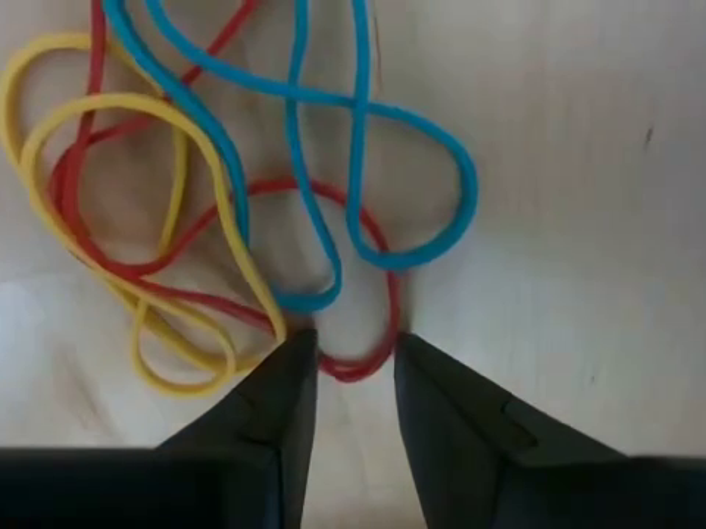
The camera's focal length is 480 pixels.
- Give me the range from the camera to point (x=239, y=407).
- ~6.7 cm.
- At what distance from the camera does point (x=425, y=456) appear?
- ~8.6 cm.
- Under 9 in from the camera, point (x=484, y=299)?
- Yes.
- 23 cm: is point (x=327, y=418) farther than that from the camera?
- No.
